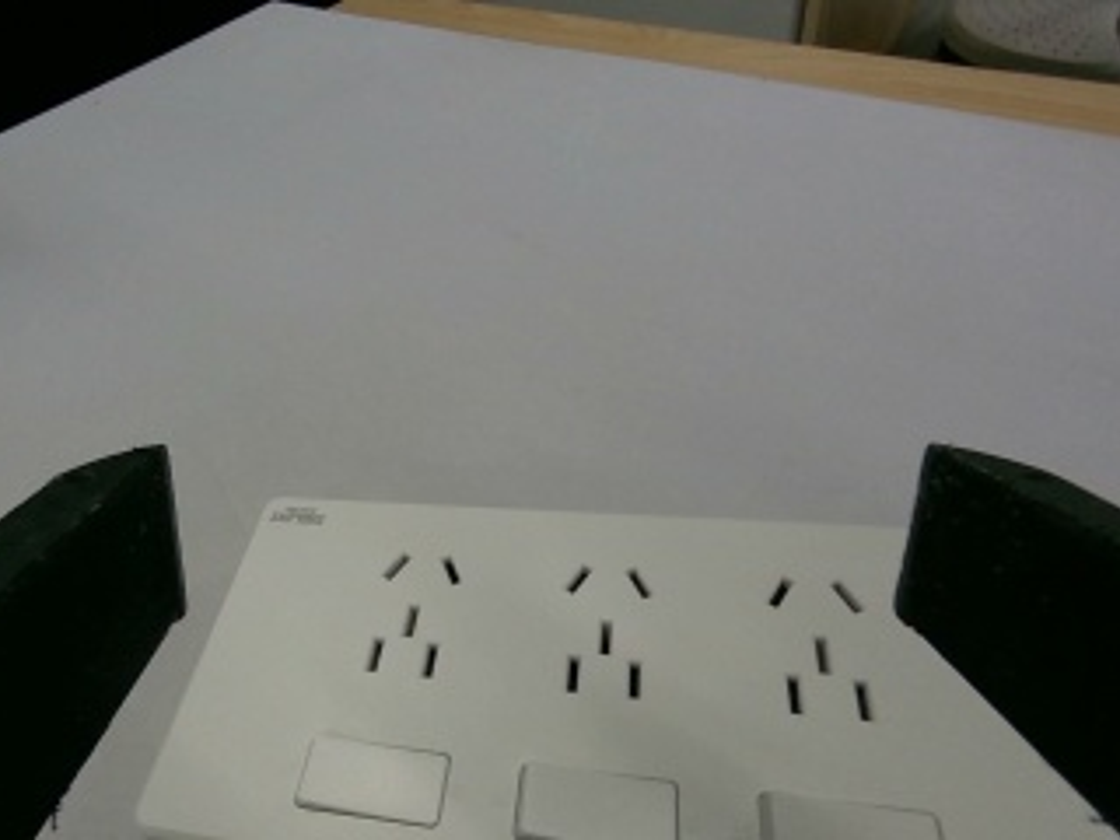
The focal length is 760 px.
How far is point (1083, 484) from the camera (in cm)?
20.0
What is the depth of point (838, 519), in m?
0.20
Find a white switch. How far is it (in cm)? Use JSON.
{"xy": [369, 778], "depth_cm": 15.1}
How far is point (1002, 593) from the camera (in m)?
0.08
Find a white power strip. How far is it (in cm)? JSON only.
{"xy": [488, 673], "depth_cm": 16.3}
